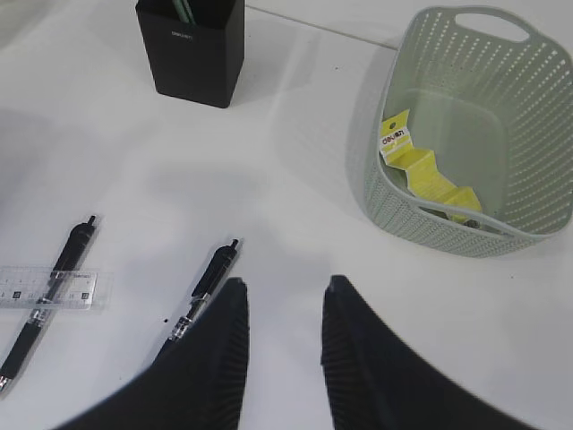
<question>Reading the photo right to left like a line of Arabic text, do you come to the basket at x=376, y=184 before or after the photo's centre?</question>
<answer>Before.</answer>
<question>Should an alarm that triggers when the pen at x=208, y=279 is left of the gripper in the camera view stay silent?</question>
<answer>No.</answer>
